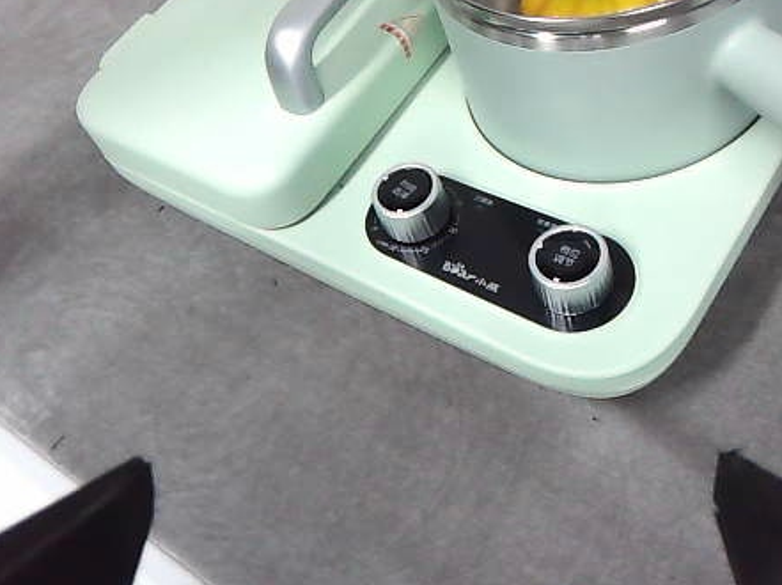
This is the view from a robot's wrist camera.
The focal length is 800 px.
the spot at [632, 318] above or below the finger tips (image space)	above
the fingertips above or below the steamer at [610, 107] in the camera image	below
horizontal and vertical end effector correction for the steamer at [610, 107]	7.2cm right and 2.4cm up
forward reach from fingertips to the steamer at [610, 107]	22.3cm
